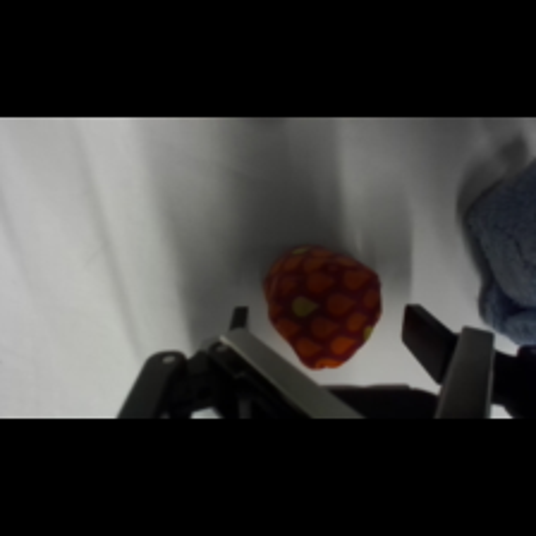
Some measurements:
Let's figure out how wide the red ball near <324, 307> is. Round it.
3 in.

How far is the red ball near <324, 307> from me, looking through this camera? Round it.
6 in.

